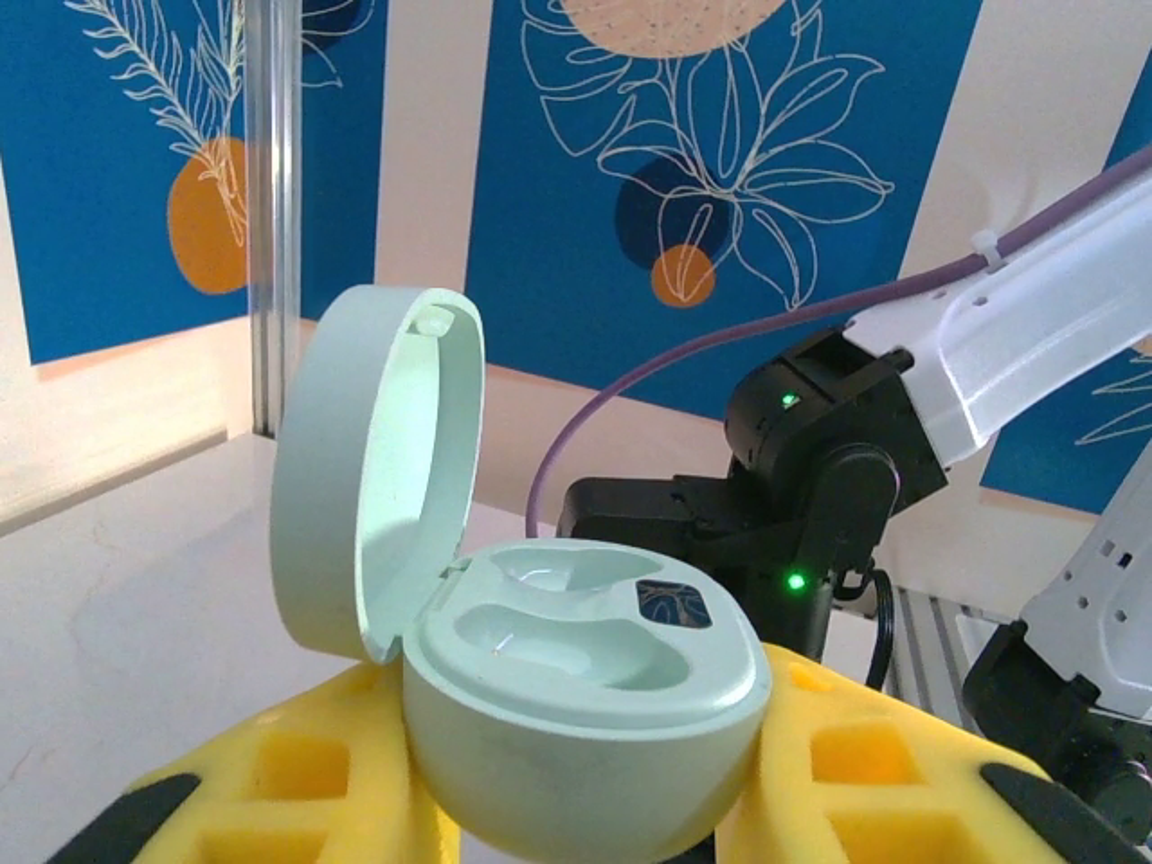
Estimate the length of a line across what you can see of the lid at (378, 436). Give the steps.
Actual span ≈ 4.5 cm
Edges: (354, 657), (395, 288)
Apparent span = √((395 − 354)² + (657 − 288)²) = 371 px
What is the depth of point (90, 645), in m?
0.48
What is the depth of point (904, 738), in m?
0.07
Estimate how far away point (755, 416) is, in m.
0.30
